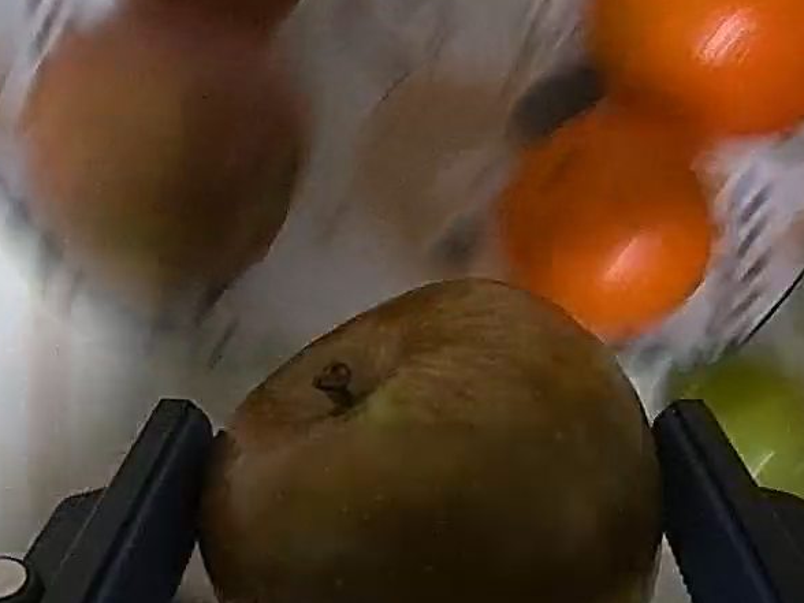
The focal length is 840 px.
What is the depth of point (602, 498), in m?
0.090
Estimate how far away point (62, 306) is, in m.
0.228
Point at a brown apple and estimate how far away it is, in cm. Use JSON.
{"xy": [432, 499], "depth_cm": 8.5}
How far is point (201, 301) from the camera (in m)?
0.235
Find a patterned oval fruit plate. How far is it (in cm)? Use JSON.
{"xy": [432, 43], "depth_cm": 26.0}
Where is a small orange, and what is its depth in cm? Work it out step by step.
Location: (599, 208)
Opposite edges: (522, 153), (703, 274)
Apparent size = sqrt((703 - 522)^2 + (274 - 153)^2) = 218 px
Actual size: about 6.0 cm
Depth = focal length * actual size / apparent size = 840 * 6.0 / 218 = 23.1 cm
